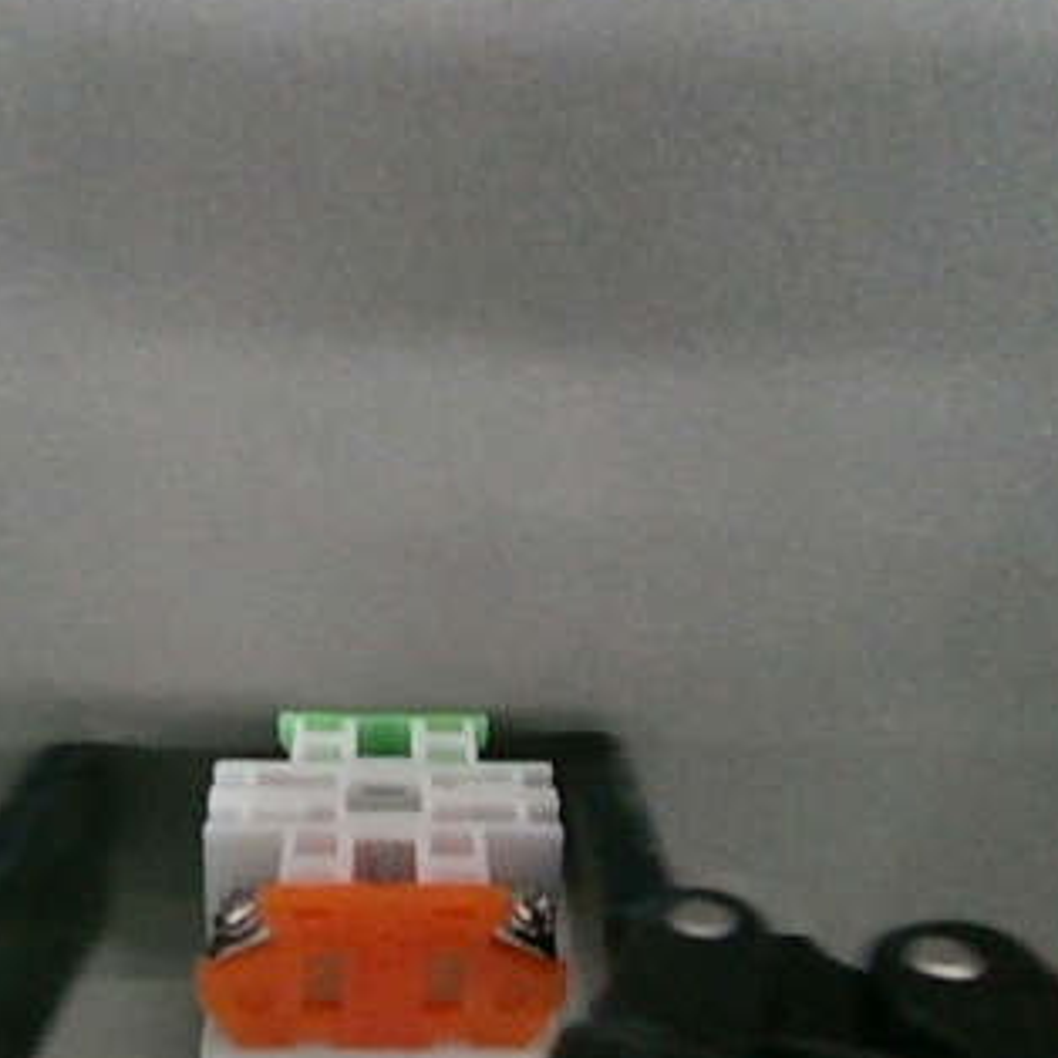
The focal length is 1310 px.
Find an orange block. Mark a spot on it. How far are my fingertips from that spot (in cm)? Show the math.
Where the fingertips would meet: pixel (332, 861), depth ≈ 16.4 cm
Orange block: pixel (372, 961), depth ≈ 12.6 cm
Ahead = object depth − fingertip depth = 12.6 − 16.4 = -3.8 cm
Right of the fingertips ≈ 0.6 cm
Down from the fingertips ≈ -0.5 cm
Total distance = √(ahead² + right² + down²) = √((-3.8)² + 0.6² + (-0.5)²) = 3.9 cm
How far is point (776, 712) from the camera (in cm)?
15.0
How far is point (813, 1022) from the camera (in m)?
0.11
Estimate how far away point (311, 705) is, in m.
0.15
